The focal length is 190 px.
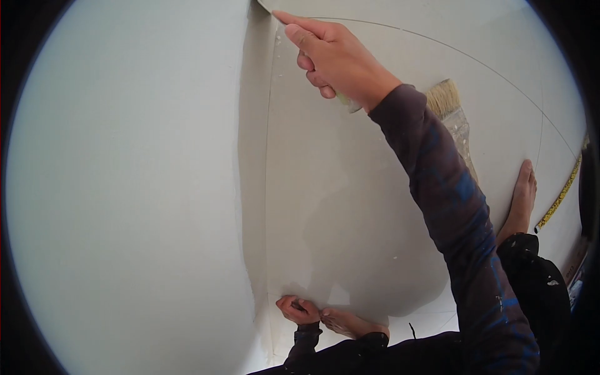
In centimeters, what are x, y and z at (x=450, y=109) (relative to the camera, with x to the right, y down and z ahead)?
(21.4, -11.7, 19.4)

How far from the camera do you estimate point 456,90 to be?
18.1cm

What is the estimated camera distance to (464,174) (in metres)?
0.15

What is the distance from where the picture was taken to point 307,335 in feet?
1.29

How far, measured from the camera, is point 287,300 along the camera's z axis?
41.6 cm

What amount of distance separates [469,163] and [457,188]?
13.6 centimetres

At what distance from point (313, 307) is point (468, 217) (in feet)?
1.34

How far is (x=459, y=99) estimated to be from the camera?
0.18 meters

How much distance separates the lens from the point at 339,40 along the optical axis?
0.13 m

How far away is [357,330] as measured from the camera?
1.290 ft

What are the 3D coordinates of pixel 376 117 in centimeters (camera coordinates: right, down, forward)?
(7.6, -7.5, 17.4)

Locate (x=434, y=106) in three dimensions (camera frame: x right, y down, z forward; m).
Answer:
(0.184, -0.117, 0.198)

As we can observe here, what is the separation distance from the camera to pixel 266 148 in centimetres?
30.5

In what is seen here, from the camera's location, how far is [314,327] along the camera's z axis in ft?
1.38
